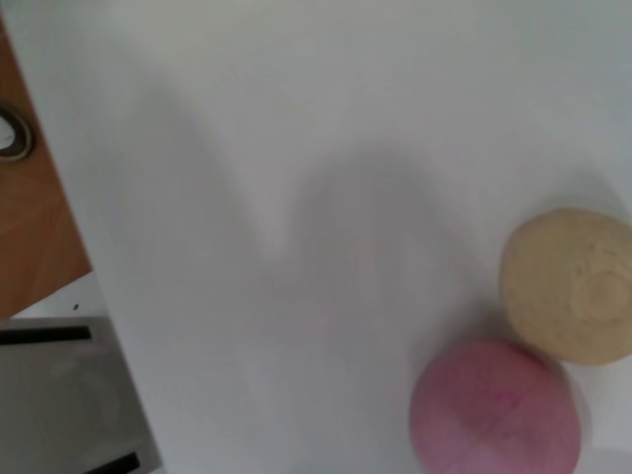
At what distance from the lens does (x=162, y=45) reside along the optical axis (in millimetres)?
331

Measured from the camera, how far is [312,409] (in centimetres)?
29.1

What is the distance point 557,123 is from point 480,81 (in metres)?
0.041

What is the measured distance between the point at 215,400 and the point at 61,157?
0.161 meters

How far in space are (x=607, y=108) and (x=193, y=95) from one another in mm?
206

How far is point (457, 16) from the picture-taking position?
0.968 ft

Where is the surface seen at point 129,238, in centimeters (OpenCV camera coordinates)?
(-10.4, 0.0, 32.3)

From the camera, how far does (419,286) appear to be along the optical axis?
28.5 cm

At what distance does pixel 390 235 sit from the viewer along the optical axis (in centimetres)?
29.1

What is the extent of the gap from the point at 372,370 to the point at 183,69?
18.9 centimetres

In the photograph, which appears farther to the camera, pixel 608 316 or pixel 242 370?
pixel 242 370

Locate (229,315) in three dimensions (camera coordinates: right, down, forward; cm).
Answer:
(-4.8, 3.9, 30.6)

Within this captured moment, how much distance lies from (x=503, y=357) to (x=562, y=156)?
10.1 cm

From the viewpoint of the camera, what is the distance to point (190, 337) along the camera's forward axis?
310 mm

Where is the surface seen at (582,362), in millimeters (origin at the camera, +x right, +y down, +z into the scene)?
(99, 48, 231)

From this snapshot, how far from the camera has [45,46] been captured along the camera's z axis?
34.9 cm

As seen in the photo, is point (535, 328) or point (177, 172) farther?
point (177, 172)

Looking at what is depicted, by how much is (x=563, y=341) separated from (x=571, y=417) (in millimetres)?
29

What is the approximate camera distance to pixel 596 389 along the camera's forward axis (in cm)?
26.2

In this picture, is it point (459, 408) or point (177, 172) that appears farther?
point (177, 172)

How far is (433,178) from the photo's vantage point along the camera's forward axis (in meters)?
0.289
